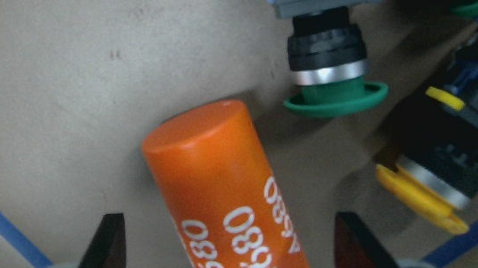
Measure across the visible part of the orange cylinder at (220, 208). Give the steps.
Actual span ≈ 4.3 cm
Edges: (176, 227), (277, 186)
Apparent span = √((277 − 176)² + (227 − 186)²) = 109 px
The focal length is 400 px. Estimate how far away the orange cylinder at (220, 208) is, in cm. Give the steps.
Distance from the camera = focal length × actual span ÷ apparent span = 400 × 4.3 ÷ 109 = 15.8 cm
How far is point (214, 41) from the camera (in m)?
0.18
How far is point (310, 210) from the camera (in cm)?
19.0
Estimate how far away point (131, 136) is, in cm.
19.2
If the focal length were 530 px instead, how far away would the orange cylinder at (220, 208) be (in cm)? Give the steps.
Distance from the camera = focal length × actual span ÷ apparent span = 530 × 4.3 ÷ 109 = 20.9 cm
